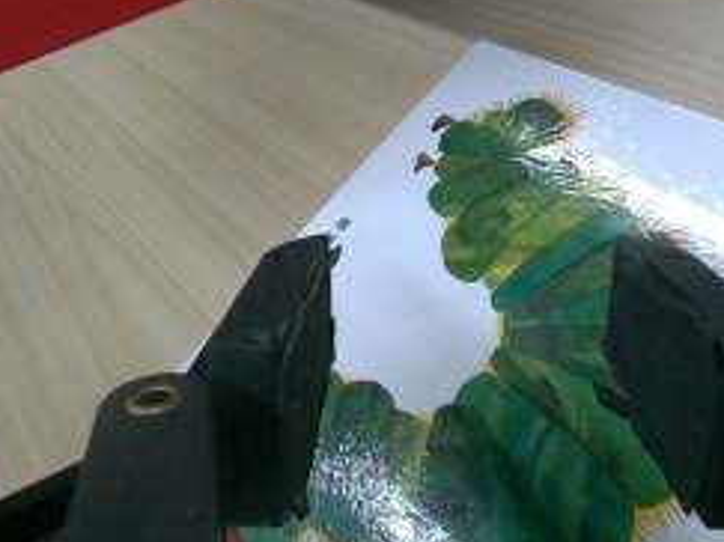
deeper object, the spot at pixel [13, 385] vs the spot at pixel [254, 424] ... the spot at pixel [13, 385]
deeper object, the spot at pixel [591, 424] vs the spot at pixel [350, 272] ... the spot at pixel [350, 272]
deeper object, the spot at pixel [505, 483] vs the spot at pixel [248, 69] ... the spot at pixel [248, 69]
